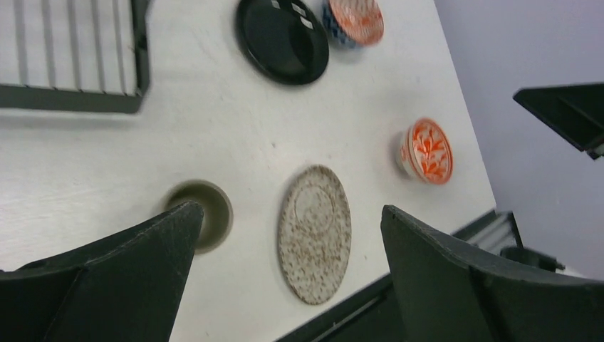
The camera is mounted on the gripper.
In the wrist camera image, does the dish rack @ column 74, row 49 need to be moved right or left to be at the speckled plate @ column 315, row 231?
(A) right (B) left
A
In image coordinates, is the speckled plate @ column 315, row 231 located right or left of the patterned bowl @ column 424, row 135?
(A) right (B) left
B
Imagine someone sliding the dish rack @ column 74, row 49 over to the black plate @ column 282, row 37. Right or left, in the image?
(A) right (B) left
A
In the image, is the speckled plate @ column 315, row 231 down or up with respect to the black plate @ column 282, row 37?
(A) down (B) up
A
